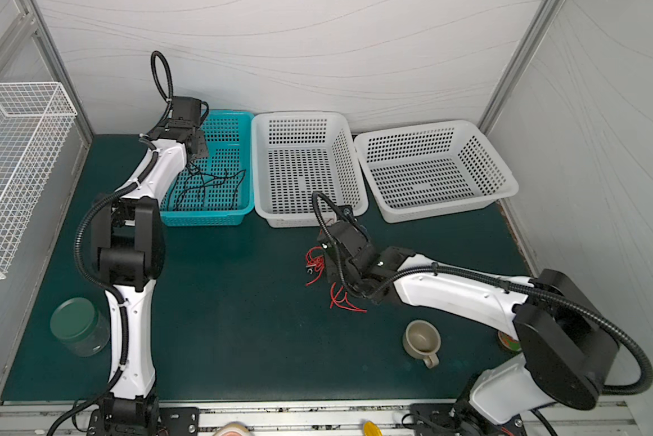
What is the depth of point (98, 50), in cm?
105.9
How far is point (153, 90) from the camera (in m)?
0.92
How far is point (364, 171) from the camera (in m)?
1.03
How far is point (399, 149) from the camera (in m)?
1.07
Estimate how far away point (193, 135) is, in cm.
78.6
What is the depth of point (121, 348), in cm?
62.7
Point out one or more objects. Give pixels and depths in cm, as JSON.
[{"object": "olive ceramic cup", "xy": [422, 339], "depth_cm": 85.5}]
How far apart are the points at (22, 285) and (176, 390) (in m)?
0.43
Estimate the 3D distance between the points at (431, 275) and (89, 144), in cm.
105.5
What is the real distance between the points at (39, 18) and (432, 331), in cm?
111.1
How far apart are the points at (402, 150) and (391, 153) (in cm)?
2.9
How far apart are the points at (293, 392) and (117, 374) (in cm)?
34.1
